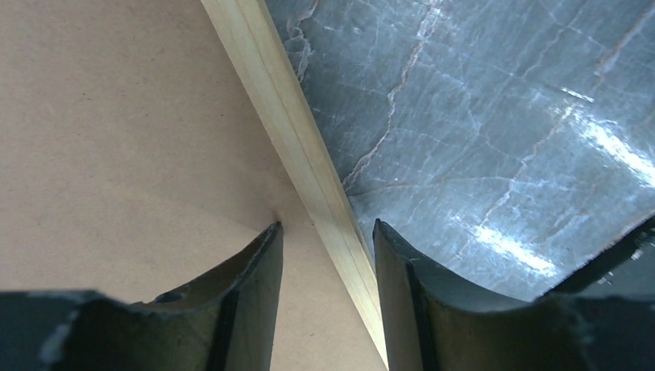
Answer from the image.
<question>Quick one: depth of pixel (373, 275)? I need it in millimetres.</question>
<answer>Around 164 mm.</answer>
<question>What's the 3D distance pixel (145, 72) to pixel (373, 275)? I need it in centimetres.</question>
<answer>They're about 12.6 cm apart.</answer>
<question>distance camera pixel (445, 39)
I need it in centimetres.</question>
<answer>The camera is 12.0 cm from pixel (445, 39).</answer>
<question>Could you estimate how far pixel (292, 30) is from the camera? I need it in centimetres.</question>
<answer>Estimated at 11.7 cm.</answer>
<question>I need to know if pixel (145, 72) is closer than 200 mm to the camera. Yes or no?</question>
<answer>yes</answer>
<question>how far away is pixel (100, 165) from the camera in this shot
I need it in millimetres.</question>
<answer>Roughly 134 mm from the viewpoint.</answer>
